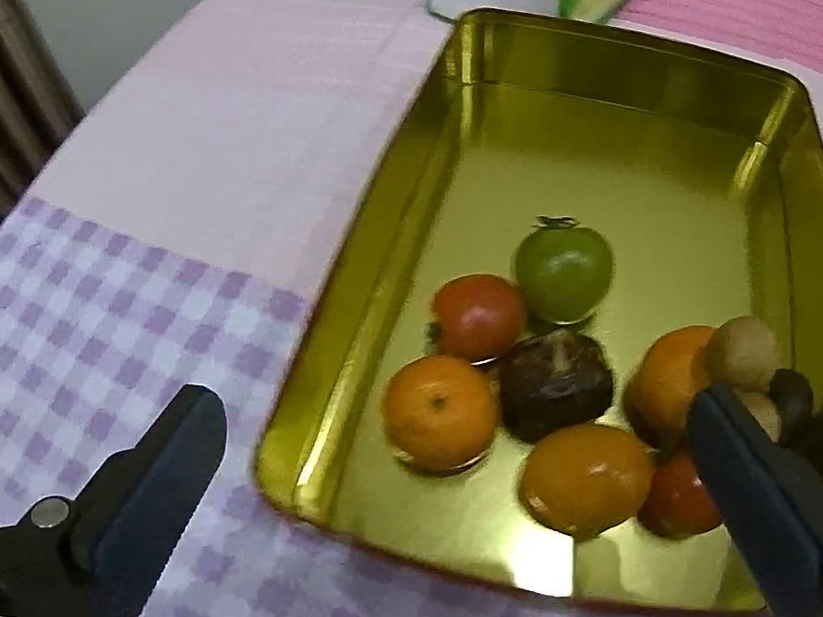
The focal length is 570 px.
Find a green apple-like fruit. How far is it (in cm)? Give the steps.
Position in the image: (563, 272)
Edges: (513, 272), (613, 272)
Apparent span = 613 - 513 = 100 px
True span ~ 3.7 cm
Distance = focal length * true span / apparent span = 570 * 3.7 / 100 = 21.1 cm
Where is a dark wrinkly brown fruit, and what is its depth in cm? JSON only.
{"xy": [557, 386], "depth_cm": 17.1}
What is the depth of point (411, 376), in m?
0.178
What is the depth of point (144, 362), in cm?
20.8
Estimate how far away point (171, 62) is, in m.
0.331
